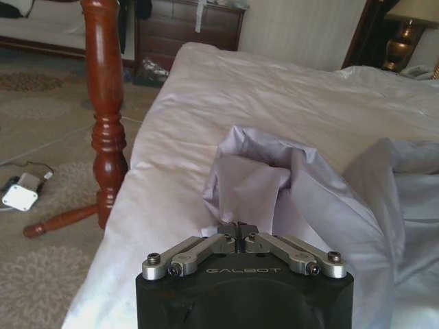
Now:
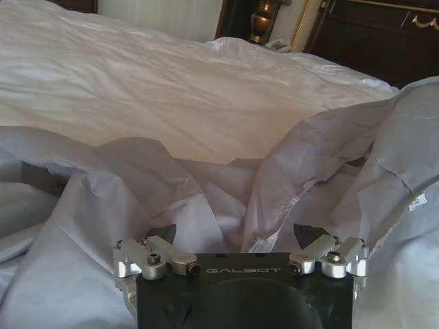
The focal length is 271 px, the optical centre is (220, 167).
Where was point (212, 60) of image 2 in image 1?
[341, 89]
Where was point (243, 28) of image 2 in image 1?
[376, 55]
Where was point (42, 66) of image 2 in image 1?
[216, 94]
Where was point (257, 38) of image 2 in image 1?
[391, 64]
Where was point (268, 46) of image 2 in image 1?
[404, 73]
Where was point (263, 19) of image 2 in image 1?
[401, 45]
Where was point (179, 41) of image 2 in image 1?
[309, 72]
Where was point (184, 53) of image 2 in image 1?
[314, 82]
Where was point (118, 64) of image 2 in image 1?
[263, 93]
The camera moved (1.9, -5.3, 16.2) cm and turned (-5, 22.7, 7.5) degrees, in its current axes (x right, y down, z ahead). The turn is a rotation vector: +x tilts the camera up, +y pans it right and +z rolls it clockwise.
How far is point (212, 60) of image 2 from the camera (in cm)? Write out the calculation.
In image 1: (341, 89)
Lens distortion: small
With the camera's turn undone = (341, 89) rotated by (5, -22.7, -7.5) degrees = (217, 62)
Shift in x = 217 - 212 = 5 px, too small to triangulate
Estimated depth ≈ 127.3 cm
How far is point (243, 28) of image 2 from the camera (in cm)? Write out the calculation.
In image 1: (376, 55)
Lens distortion: small
With the camera's turn undone = (376, 55) rotated by (5, -22.7, -7.5) degrees = (243, 30)
Shift in y = 30 - 28 = 2 px, too small to triangulate
Estimated depth ≈ 366.9 cm
